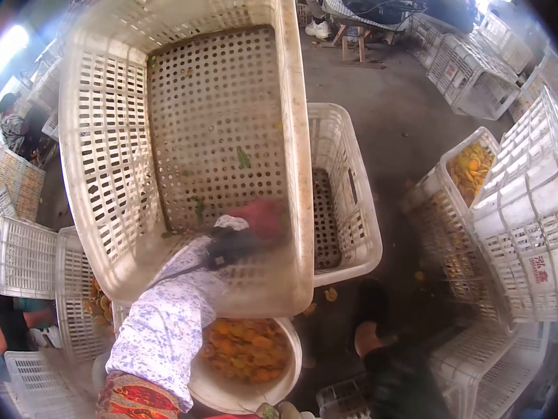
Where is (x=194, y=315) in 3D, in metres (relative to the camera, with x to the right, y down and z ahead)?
(-0.096, 0.119, 0.209)

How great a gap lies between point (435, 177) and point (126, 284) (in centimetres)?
67.6

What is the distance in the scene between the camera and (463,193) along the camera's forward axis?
38.5 cm

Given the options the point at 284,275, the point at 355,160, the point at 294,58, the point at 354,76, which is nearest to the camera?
the point at 294,58

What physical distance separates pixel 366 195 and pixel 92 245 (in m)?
0.476

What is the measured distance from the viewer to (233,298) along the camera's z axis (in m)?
0.286

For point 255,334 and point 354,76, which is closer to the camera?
point 255,334

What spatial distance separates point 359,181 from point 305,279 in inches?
8.64

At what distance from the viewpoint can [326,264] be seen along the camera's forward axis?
0.593 meters

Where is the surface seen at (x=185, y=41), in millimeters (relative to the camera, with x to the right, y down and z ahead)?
(-218, -401, 355)

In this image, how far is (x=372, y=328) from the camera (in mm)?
453

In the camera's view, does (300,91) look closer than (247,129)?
Yes

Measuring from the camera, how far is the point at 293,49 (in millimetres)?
164

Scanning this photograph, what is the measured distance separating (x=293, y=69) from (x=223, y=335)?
20.40 inches

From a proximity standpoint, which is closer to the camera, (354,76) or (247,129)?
(247,129)

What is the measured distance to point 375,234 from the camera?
1.081 ft

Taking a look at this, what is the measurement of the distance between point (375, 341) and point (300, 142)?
500 millimetres

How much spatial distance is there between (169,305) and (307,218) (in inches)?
6.90

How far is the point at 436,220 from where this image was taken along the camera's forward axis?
440 mm

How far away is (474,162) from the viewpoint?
383 millimetres

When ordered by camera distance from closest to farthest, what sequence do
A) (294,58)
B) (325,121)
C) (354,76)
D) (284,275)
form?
(294,58) < (284,275) < (325,121) < (354,76)

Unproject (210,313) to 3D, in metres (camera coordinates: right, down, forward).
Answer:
(-0.087, 0.130, 0.239)

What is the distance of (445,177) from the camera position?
0.351m
